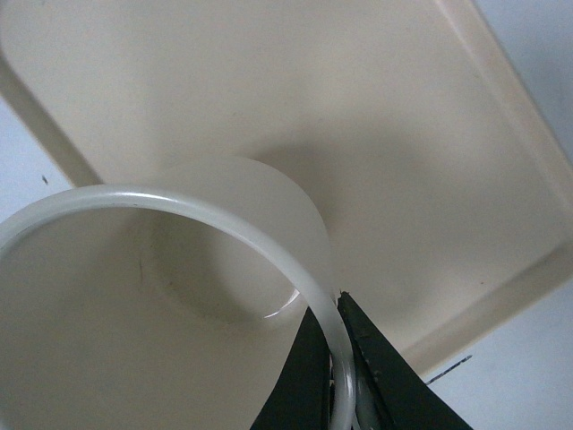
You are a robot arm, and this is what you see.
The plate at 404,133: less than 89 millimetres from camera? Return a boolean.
false
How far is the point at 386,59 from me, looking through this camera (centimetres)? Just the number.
18.3
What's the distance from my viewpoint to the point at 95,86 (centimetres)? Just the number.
18.4
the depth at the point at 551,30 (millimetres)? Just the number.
183
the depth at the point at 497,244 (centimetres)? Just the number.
19.7
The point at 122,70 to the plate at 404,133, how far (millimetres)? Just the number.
150
